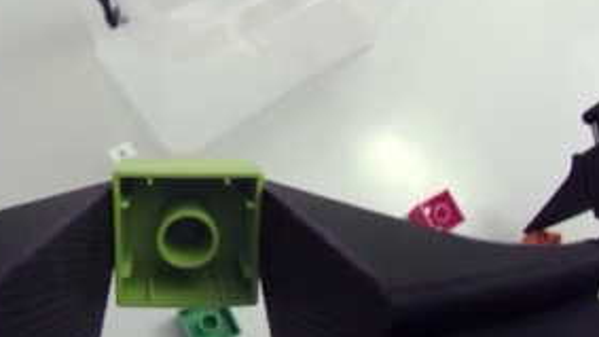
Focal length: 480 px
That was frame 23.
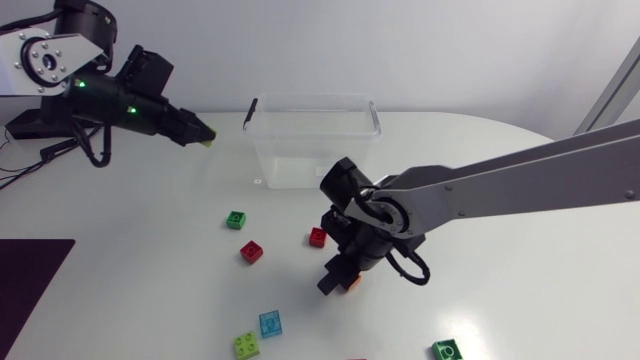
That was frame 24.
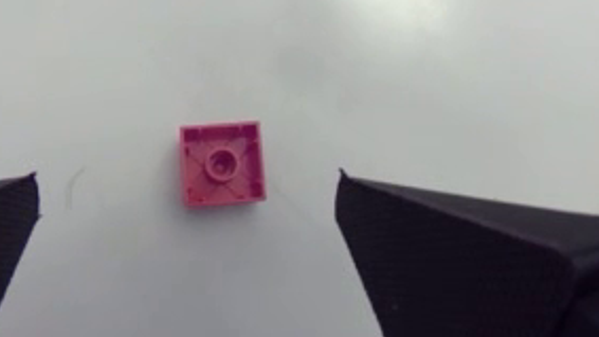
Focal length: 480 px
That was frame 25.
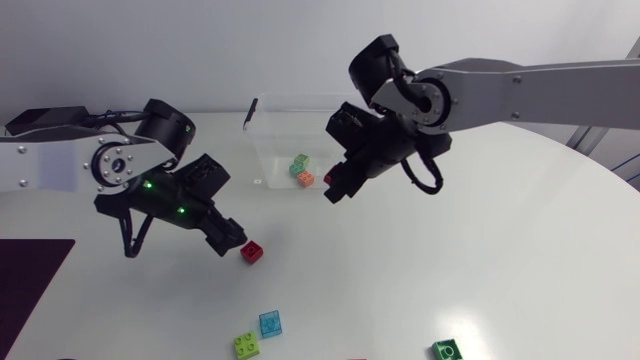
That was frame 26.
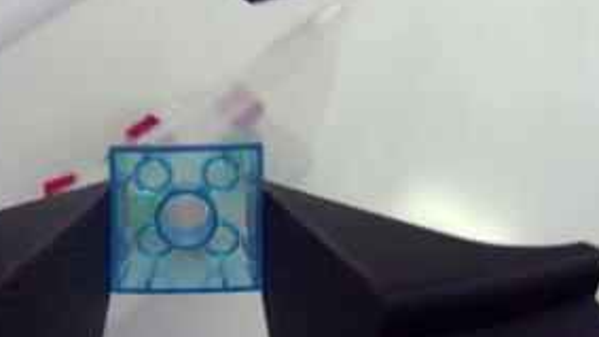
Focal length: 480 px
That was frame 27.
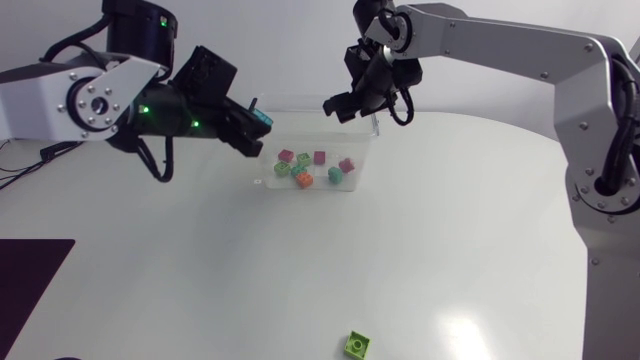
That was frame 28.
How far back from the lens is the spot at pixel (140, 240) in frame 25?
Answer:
Close to 196 mm.
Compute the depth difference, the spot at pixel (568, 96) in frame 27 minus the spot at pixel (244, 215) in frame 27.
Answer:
359 mm more distance.
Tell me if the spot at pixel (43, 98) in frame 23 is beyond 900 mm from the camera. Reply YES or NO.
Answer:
NO
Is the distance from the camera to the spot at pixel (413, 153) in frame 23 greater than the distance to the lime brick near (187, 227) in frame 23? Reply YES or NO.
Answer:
YES
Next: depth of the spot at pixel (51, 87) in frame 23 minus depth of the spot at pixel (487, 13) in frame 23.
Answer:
I'd say -155 mm.
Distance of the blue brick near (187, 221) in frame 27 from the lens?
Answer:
Depth: 101 mm.
